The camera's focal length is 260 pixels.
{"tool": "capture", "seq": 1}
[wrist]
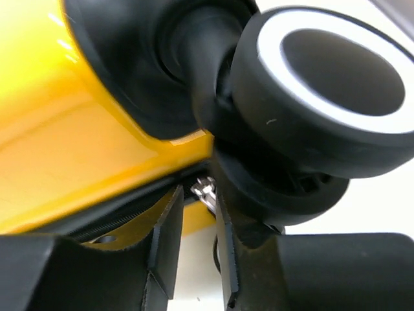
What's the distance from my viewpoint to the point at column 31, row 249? Its depth is about 2.9 centimeters.
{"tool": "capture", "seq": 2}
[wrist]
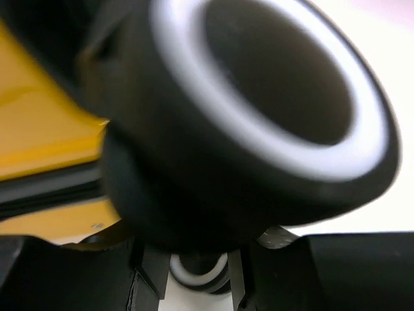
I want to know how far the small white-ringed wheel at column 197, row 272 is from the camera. About 19.2 centimeters from the camera.
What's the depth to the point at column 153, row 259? 8.3 centimeters, roughly.
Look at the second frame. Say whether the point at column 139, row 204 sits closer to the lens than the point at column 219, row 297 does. yes
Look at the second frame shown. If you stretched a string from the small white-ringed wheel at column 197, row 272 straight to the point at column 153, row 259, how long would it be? It's about 12.3 centimeters.
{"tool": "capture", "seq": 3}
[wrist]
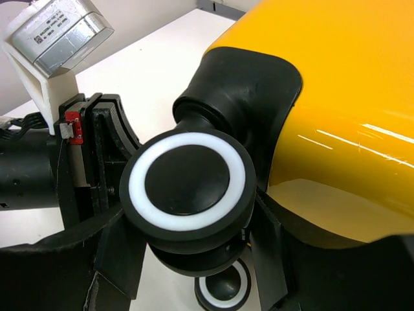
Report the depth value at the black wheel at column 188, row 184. It's 9.7 centimeters away.
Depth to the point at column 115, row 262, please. The depth is 8.4 centimeters.
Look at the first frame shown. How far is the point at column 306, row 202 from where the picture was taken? 10.6 centimeters.
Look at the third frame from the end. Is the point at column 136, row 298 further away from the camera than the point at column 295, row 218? no
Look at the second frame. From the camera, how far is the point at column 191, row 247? Somewhere near 7.0 centimeters.
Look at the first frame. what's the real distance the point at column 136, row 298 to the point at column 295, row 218 Looks like 7.2 centimeters.
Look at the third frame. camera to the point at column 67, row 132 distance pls Depth: 15.1 centimeters.
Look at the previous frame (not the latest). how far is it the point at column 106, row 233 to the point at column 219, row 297 approx 14.6 centimeters
